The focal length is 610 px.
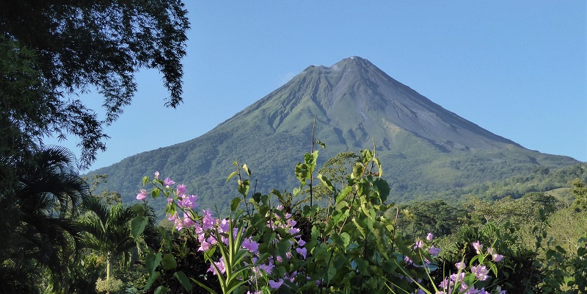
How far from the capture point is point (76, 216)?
1137 cm

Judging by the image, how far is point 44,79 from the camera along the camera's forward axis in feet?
37.6

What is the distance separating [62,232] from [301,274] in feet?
31.6

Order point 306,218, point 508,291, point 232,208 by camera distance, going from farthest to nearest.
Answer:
point 508,291 → point 306,218 → point 232,208

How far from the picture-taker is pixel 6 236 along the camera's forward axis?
9.42 meters

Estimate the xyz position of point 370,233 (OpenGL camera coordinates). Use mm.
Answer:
(269, -303, -2125)

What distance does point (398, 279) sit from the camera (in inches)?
85.5

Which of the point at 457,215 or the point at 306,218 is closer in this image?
the point at 306,218

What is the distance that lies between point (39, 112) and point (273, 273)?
857 centimetres

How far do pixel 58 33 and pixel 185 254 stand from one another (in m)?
10.8

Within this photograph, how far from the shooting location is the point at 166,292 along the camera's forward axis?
2.25 metres

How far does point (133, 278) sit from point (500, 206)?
3407 cm

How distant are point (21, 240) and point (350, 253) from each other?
9110 mm

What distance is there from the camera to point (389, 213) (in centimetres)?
4409

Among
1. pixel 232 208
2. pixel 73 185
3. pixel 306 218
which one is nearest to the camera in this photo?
pixel 232 208

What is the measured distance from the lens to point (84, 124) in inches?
503

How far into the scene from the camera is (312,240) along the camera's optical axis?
7.00 ft

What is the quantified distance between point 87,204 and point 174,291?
31.9ft

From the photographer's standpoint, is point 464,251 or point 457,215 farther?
point 457,215

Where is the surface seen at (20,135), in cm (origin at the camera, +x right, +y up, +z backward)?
(-403, 17, -893)

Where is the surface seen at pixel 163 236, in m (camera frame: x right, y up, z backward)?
(-0.39, -0.27, -1.83)

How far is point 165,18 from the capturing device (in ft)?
41.7

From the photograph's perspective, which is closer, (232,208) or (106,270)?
(232,208)
